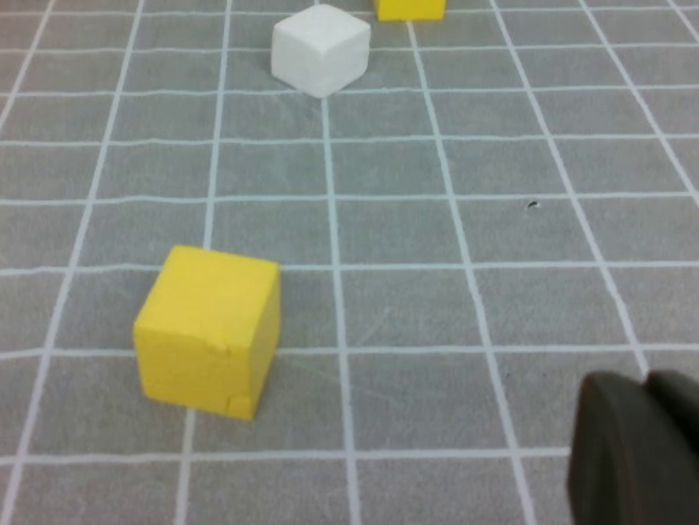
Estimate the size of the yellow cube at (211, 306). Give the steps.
Real size: about 4.8 cm
Endpoints: (190, 407), (223, 252)
Size in the image = sqrt((223 - 190)^2 + (407 - 252)^2) = 158 px
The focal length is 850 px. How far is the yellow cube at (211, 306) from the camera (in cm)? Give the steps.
Depth = focal length * real size / size in the image = 850 * 4.8 / 158 = 25.8 cm
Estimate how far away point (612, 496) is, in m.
0.100
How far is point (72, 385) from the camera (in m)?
0.268
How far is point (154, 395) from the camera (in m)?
0.263
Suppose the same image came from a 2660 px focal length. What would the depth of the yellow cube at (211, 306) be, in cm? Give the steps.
Depth = focal length * real size / size in the image = 2660 * 4.8 / 158 = 80.8 cm
